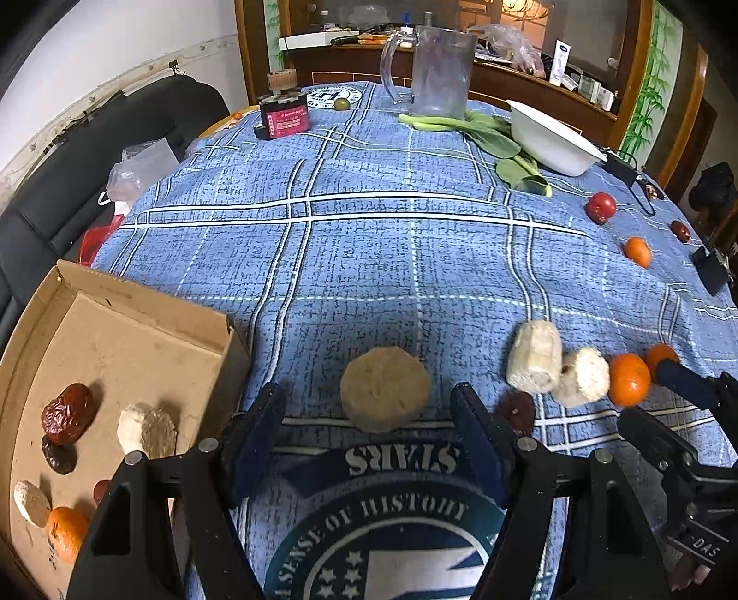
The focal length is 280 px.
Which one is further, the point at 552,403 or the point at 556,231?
the point at 556,231

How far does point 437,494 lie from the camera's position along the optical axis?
0.102 meters

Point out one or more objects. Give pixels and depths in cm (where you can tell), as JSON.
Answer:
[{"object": "small orange mandarin", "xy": [67, 531]}, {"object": "pale cut chunk", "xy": [146, 432], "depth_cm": 8.5}, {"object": "wrinkled dark red date", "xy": [69, 413]}, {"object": "open brown cardboard box", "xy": [139, 342], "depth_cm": 13.1}, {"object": "blue checked cloth", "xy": [369, 240], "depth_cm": 18.5}]

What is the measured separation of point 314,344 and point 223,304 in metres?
0.065

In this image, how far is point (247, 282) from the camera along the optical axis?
16.4 cm

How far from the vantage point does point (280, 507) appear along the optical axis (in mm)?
97

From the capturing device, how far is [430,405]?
12.5cm

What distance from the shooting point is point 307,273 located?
16.8 centimetres

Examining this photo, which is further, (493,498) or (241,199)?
(241,199)

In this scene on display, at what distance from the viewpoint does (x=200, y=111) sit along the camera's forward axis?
2.484ft

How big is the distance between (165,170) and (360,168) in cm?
57.4

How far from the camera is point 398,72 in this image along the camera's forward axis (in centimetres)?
67.0

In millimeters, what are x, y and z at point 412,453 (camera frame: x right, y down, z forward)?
(19, 63, 113)

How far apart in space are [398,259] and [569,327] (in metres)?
0.122

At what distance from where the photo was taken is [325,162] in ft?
0.679

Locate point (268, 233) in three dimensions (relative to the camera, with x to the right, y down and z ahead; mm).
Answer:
(-71, -55, 188)

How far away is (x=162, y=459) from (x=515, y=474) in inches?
4.27

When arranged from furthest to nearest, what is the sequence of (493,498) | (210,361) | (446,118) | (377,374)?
(446,118)
(210,361)
(377,374)
(493,498)
